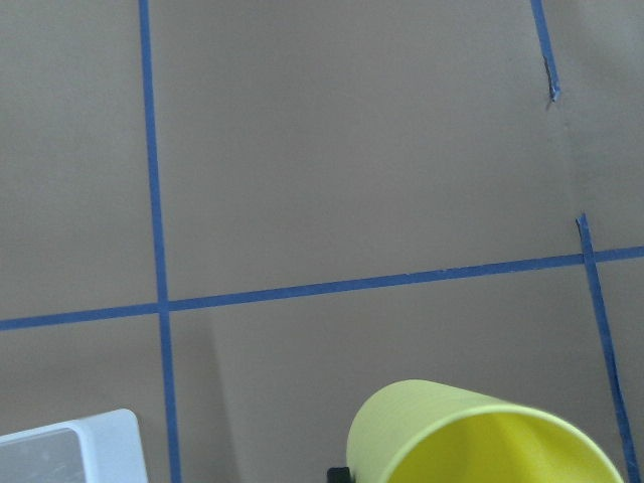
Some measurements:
**Question:** How much distance separates the camera from the spot at pixel [135, 449]?
[a] 9.7 cm
[b] 4.7 cm
[c] 19.9 cm
[d] 41.0 cm
**Answer:** d

**Question:** How much distance separates the camera from the spot at pixel [385, 88]?
[a] 315.7 cm
[b] 166.3 cm
[c] 87.6 cm
[d] 46.2 cm
**Answer:** d

**Question:** How much distance separates the camera from the spot at pixel [405, 393]?
[a] 9.9 cm
[b] 37.4 cm
[c] 72.6 cm
[d] 19.3 cm
**Answer:** d

**Question:** How much distance separates the camera from the spot at pixel [78, 264]?
[a] 45.4 cm
[b] 24.8 cm
**Answer:** a

**Question:** How much distance separates the camera from the spot at pixel [499, 450]?
[a] 5.7 cm
[b] 19.1 cm
[c] 10.4 cm
**Answer:** b

**Question:** How much distance separates the camera from the spot at pixel [451, 194]?
[a] 28.6 cm
[b] 44.3 cm
[c] 11.9 cm
[d] 18.5 cm
**Answer:** b

**Question:** Work out how far the spot at pixel [301, 264] is from the camera's viewpoint.
[a] 18.1 cm
[b] 11.5 cm
[c] 44.2 cm
[d] 28.2 cm
**Answer:** c

